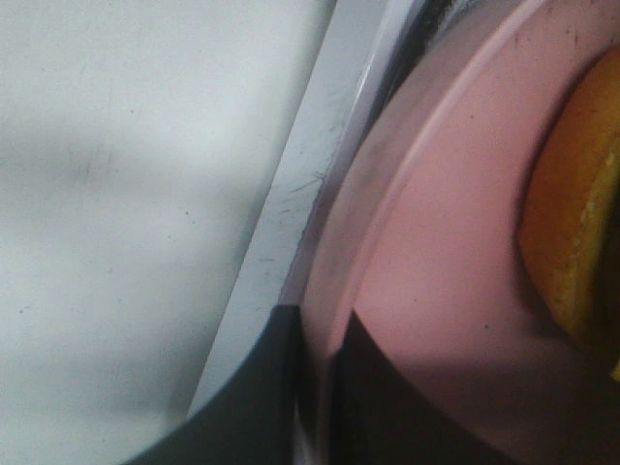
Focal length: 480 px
The pink plate @ (x=436, y=292) — depth (cm)? around 13.0cm
Compare the depth of the spot at (x=168, y=58) and the spot at (x=370, y=372); which is closer to the camera? the spot at (x=370, y=372)
Camera distance of the spot at (x=156, y=159) (cm)? around 17.3cm
Based on this photo, what's the distance between the spot at (x=156, y=159) and the pink plate @ (x=436, y=292) (cm)? around 10.7cm
How much distance separates the camera from the spot at (x=263, y=409) (cm)? around 7.3cm
How far from the camera would you say the spot at (x=85, y=444) is (cm)? around 19.4cm
Is it more than 6.4cm from the camera to the spot at (x=482, y=307)? True or false? true
